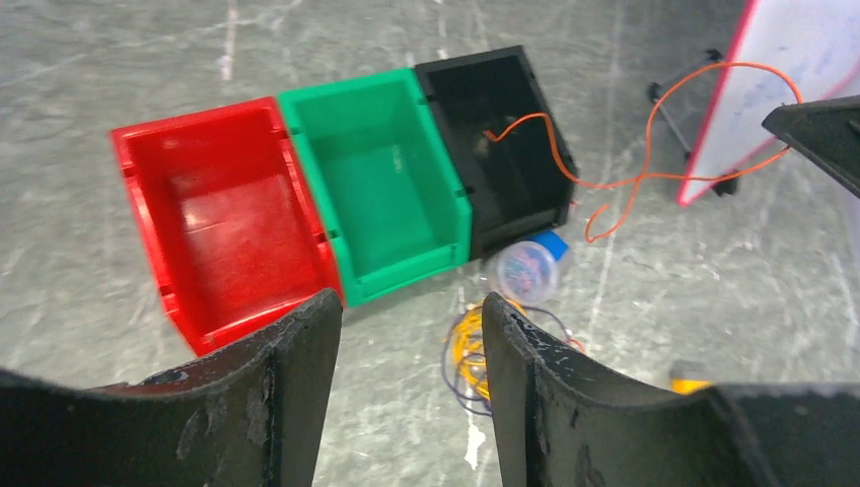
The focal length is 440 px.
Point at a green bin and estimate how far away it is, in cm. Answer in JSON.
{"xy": [386, 188], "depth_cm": 44.1}
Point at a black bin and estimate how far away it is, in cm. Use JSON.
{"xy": [482, 90], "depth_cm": 47.5}
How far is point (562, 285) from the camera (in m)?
0.475
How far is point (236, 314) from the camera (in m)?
0.379
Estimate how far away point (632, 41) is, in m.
0.583
